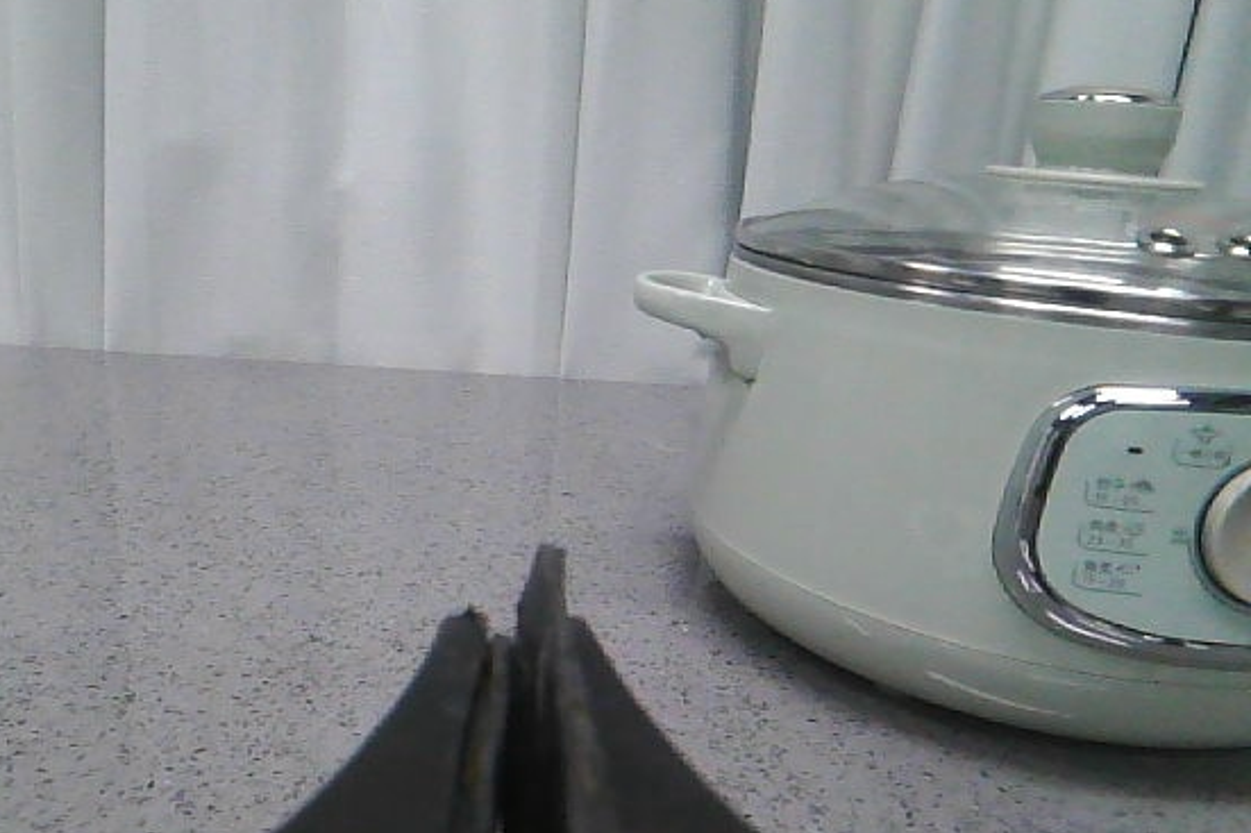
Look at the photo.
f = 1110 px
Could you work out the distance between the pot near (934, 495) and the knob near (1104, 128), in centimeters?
15.0 centimeters
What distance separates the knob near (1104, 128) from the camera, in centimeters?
The depth is 36.8 centimeters.
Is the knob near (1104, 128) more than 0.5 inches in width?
yes
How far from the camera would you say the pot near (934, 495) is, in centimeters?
Close to 31.4 centimeters.
